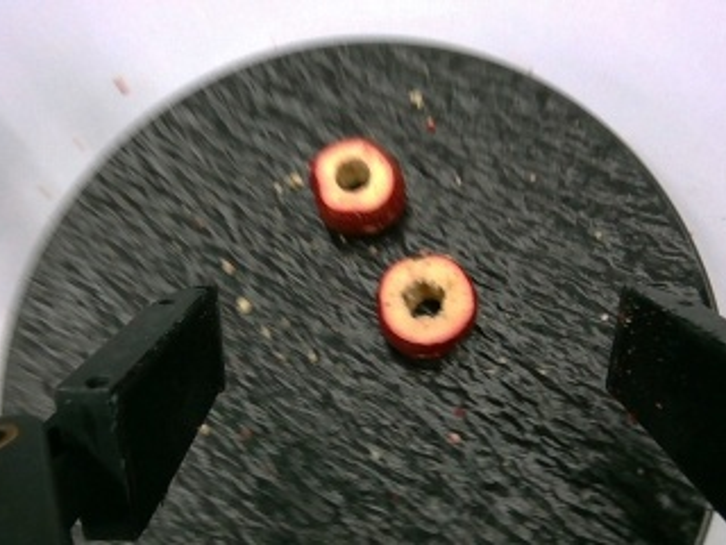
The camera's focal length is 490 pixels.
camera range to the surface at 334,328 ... 15.7 centimeters
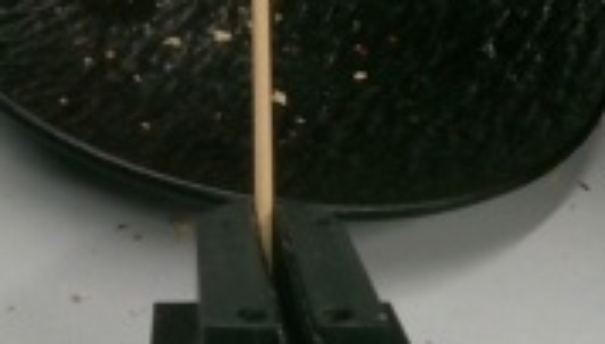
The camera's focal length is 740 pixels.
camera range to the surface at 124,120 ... 16.6 centimeters
